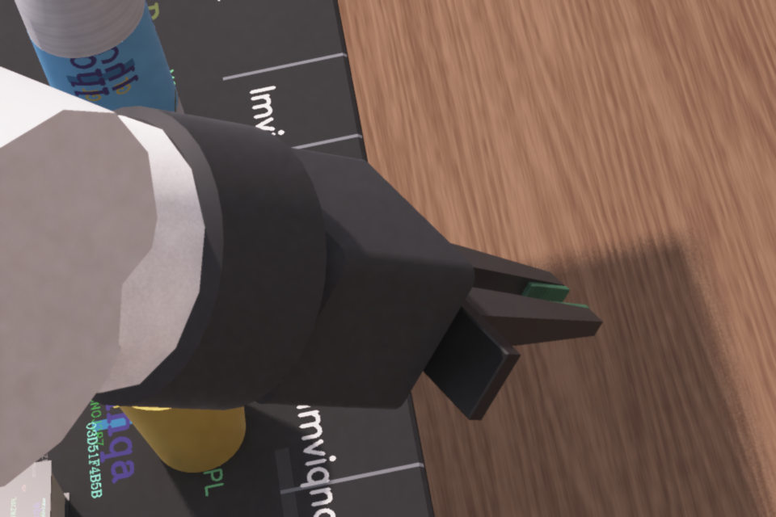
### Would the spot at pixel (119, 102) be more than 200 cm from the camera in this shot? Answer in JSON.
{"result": false}

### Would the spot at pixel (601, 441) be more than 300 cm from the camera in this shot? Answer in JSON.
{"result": false}

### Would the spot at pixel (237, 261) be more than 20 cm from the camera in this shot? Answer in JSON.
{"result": true}

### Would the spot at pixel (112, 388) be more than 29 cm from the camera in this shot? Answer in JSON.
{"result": true}

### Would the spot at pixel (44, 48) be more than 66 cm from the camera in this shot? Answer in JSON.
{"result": true}

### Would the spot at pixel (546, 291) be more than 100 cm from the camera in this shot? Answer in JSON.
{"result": false}

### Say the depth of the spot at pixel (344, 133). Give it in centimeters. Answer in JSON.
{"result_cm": 110.3}

